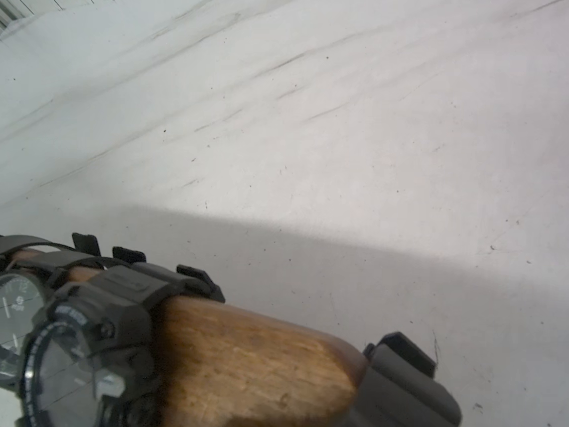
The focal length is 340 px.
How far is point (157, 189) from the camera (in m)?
0.271
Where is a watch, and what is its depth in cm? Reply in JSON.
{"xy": [88, 391], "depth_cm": 9.4}
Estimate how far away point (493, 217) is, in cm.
18.2
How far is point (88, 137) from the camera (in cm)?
33.3
